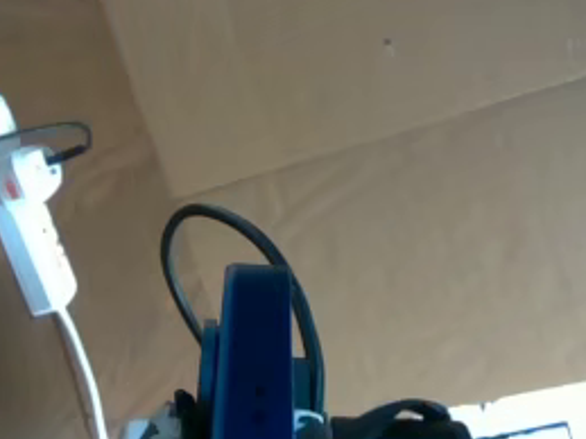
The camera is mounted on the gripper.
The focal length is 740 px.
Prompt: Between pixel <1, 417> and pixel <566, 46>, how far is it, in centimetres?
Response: approximately 74.7 cm

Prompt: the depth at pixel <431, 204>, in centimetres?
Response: approximately 98.8 cm

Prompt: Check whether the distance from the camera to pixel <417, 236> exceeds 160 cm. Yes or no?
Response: no

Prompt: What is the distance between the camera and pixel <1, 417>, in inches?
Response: approximately 23.1 in

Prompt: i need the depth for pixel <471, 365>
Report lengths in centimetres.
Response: approximately 103.9 cm

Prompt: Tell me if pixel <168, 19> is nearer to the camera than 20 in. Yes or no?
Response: no

